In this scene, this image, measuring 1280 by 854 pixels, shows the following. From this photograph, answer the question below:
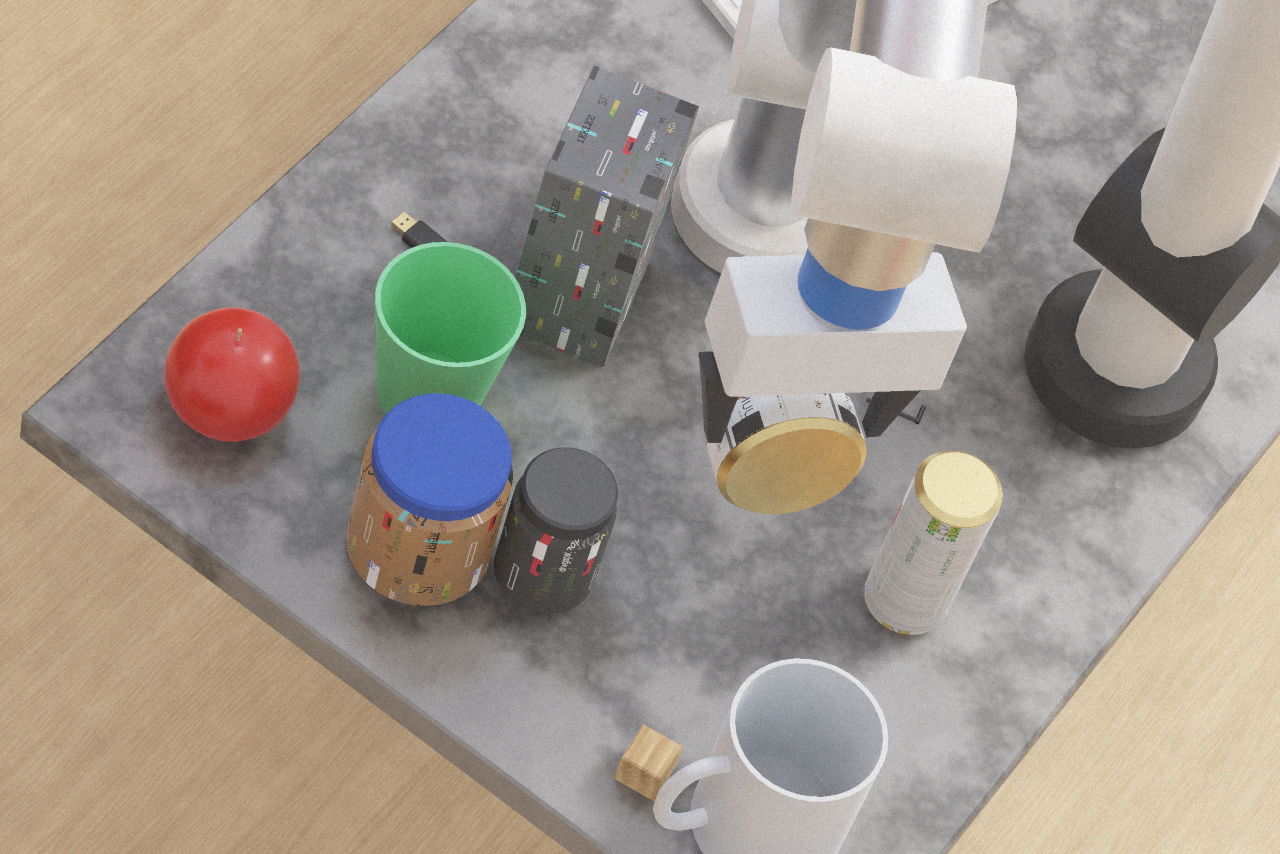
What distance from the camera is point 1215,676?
10.428 feet

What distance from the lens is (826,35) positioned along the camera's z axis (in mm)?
2189

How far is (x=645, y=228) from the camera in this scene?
87.46 inches

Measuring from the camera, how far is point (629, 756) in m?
2.16

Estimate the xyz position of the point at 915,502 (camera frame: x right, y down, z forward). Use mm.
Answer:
(161, 44, 2179)

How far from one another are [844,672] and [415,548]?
260mm

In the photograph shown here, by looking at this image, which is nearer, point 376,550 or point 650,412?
point 376,550

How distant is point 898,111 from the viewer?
6.063 feet

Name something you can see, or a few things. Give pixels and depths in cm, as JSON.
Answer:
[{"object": "box", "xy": [600, 213], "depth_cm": 222.4}, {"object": "cube", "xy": [648, 762], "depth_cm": 216.2}]

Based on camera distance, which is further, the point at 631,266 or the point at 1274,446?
the point at 1274,446

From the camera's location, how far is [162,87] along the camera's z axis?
3.31 m

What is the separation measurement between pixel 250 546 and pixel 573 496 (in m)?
0.20

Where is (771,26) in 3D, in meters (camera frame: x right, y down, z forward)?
(0.079, -0.240, 2.235)

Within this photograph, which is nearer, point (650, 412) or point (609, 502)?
point (609, 502)

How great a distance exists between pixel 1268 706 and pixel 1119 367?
2.929ft

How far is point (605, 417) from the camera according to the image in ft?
7.62

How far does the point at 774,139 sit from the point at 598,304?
152mm

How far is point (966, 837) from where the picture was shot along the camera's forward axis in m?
3.05
